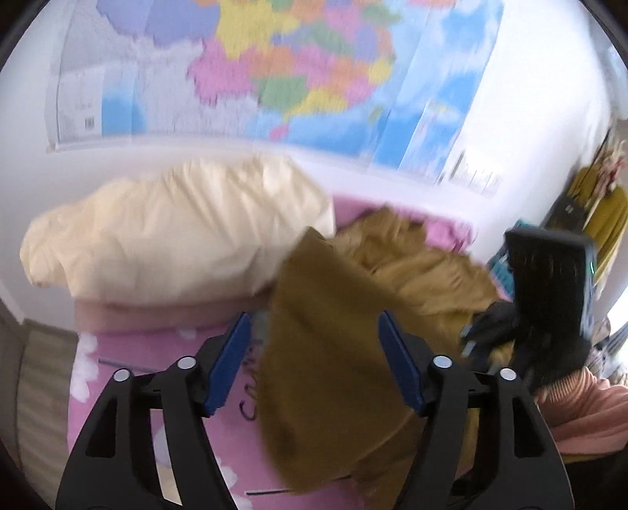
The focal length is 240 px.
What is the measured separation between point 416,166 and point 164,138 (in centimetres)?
49.3

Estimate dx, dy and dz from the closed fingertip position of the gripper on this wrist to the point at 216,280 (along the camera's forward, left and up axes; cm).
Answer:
(10.1, 10.0, 0.9)

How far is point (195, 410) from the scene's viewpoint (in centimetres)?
5.4

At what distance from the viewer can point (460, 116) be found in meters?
0.388

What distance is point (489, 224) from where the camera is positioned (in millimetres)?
666

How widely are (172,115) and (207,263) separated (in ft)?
0.883

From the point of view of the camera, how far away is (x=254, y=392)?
8.73 inches

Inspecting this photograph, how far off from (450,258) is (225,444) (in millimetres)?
538

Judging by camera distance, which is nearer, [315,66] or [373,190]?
[315,66]

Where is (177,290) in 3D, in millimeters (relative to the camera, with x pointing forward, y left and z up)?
(217, 139, -36)

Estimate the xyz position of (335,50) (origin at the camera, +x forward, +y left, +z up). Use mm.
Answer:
(279, -33, 323)

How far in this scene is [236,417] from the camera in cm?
19.5

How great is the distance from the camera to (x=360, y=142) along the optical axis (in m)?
0.407

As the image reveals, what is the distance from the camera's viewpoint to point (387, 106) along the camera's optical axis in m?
0.363

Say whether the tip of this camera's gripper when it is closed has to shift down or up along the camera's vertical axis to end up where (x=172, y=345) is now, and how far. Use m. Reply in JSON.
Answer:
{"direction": "down", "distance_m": 0.067}

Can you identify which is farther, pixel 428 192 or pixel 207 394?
pixel 428 192

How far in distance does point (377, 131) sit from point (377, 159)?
0.192 ft

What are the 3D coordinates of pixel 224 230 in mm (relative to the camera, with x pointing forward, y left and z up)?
(253, 99, 27)

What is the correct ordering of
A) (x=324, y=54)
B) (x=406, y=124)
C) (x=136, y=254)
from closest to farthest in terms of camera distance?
(x=136, y=254)
(x=324, y=54)
(x=406, y=124)

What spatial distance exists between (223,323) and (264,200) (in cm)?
15.6

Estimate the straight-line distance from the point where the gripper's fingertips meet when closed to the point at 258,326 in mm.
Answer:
176

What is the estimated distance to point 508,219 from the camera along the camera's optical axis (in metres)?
0.672

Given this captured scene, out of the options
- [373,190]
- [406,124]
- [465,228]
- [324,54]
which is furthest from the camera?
[465,228]

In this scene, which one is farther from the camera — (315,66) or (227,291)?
(315,66)

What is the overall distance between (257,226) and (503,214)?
0.826m

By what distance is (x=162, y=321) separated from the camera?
227mm

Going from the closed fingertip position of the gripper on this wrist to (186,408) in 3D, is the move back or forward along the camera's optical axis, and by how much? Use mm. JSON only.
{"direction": "back", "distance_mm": 79}
